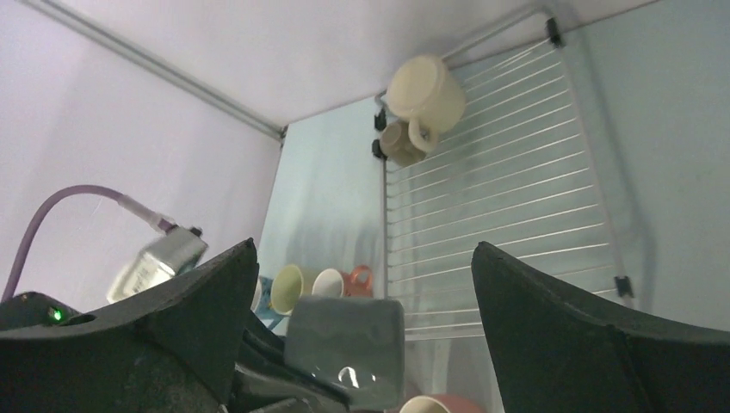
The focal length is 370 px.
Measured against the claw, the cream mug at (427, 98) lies right.
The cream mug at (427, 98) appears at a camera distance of 0.52 metres.
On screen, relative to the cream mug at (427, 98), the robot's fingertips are lower.
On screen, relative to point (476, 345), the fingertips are higher.
